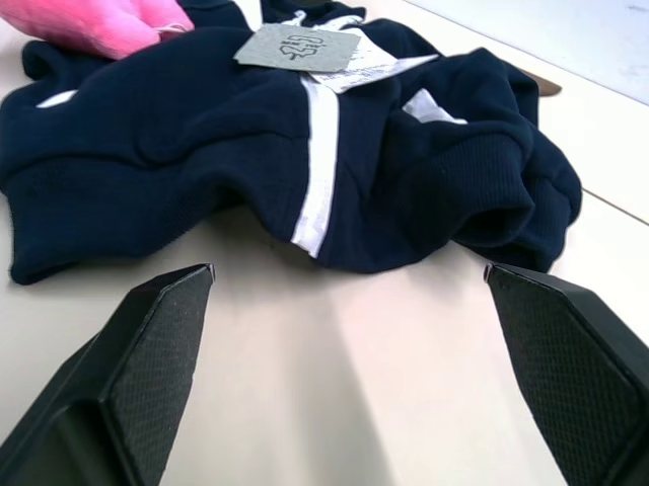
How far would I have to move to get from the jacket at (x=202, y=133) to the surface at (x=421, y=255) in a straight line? ~0.109 m
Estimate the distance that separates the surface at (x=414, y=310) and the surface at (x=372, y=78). I get 0.110 m.
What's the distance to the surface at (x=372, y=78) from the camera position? 0.190 m.
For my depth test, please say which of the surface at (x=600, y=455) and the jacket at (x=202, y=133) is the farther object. That would be the jacket at (x=202, y=133).
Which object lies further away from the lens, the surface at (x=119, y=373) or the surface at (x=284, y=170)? Probably the surface at (x=284, y=170).
